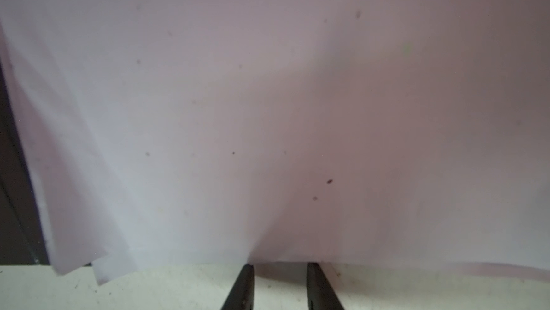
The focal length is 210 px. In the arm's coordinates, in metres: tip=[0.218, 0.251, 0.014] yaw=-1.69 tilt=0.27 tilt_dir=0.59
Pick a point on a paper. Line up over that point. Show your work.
Paper: pixel (347, 114)
Spot straight below the gripper: (278, 267)
Error right in the image ≈ 0.025 m
Error up in the image ≈ 0.066 m
Image right, in the arm's axes = (cos(yaw), sin(yaw)) = (cos(-1.69), sin(-1.69)) = (-0.119, -0.993)
Image up, in the arm's axes = (-sin(yaw), cos(yaw)) = (0.993, -0.119)
Move = error right × image right + error up × image up = 0.025 × (-0.119, -0.993) + 0.066 × (0.993, -0.119) = (0.063, -0.033) m
Goal = tip + move = (0.218, 0.251) + (0.063, -0.033) = (0.281, 0.218) m
Distance to move = √(0.063² + (-0.033)²) = 0.071 m
Lined up to begin with (within 0.02 m)? 0.071 ≥ 0.02, so no
